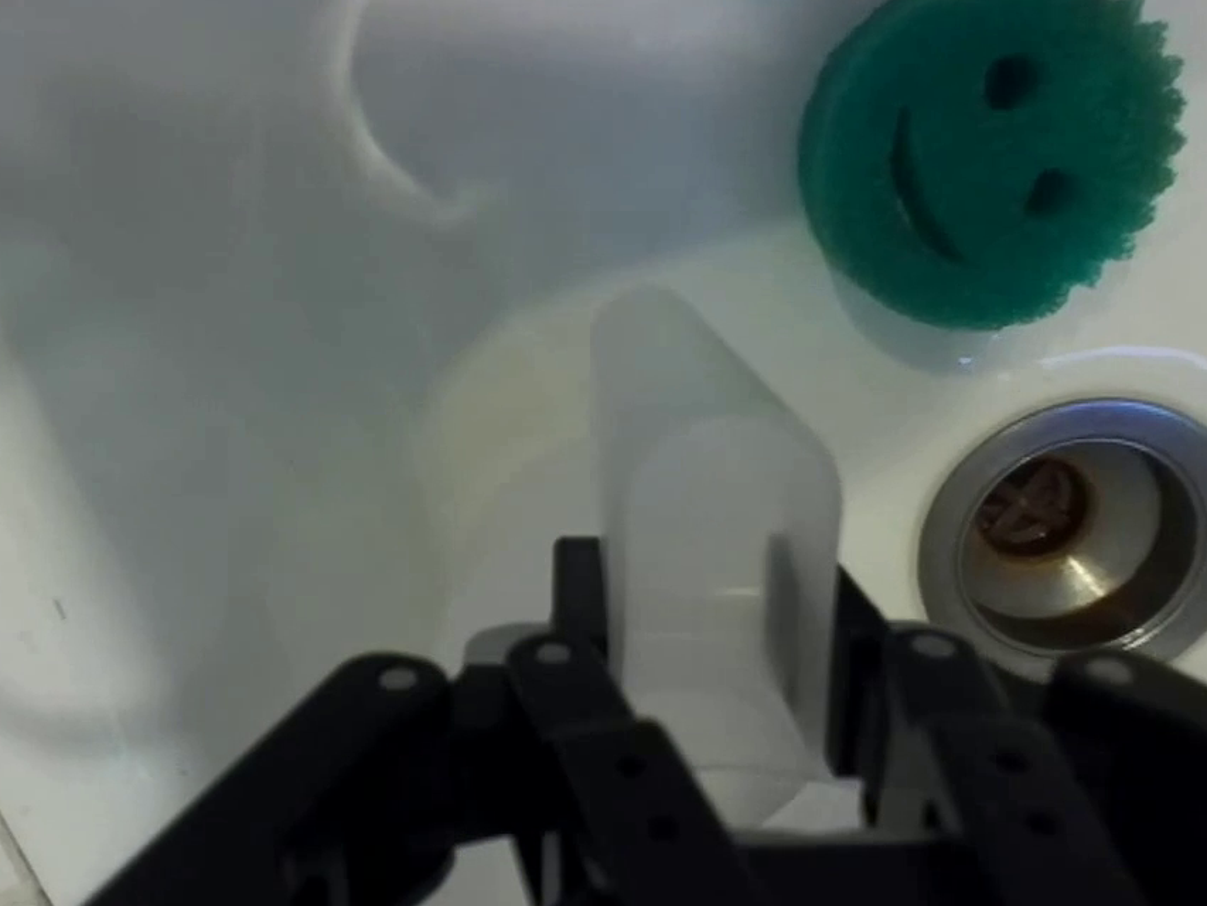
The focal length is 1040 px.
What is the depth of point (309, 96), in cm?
31.2
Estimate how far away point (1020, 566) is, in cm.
39.2
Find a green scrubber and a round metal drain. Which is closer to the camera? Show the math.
Green scrubber: pixel (992, 140), depth: about 28.8 cm
Round metal drain: pixel (1087, 537), depth: about 39.3 cm
Depths: 28.8 < 39.3
Answer: green scrubber
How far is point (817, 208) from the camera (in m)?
0.31
